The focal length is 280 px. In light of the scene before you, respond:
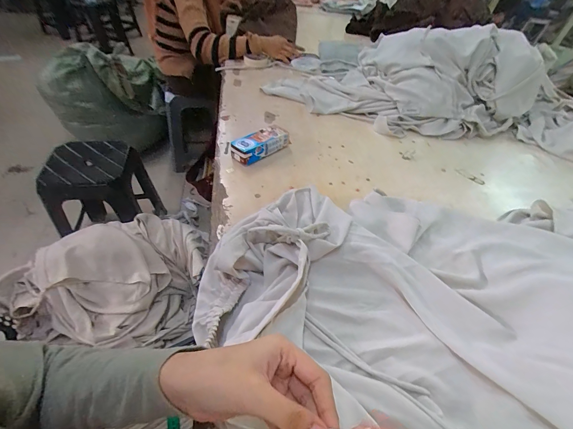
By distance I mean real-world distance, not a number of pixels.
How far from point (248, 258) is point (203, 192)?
0.974ft

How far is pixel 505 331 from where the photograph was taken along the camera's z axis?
38.3 cm

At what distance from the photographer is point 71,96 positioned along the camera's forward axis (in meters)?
1.456

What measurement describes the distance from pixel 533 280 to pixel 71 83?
6.211ft

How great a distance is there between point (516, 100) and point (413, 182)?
468 mm

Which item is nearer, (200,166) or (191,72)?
(200,166)

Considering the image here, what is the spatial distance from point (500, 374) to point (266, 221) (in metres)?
0.367

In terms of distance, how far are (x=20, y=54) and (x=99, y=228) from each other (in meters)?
1.558

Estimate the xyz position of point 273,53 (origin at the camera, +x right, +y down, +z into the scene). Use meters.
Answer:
(-0.046, -0.582, 1.010)

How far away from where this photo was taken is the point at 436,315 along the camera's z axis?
0.408 meters

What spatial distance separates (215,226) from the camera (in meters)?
0.506

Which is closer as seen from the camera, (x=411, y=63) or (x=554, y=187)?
(x=554, y=187)

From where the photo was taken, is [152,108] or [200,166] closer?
[200,166]

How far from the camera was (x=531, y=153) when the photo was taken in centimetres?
76.6

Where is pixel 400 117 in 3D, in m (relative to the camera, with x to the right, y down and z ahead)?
(0.315, -0.266, 0.770)

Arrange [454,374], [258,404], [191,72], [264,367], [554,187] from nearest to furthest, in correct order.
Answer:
[258,404], [264,367], [454,374], [554,187], [191,72]

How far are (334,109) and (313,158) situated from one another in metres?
0.248

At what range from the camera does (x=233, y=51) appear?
0.933 m

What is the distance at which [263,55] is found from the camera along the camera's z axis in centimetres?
97.9

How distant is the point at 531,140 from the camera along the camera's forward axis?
0.804m

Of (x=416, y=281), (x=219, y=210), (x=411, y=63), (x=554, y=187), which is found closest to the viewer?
(x=416, y=281)

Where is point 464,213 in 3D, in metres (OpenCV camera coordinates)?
(0.360, -0.002, 0.567)

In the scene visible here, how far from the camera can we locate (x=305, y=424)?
182 millimetres
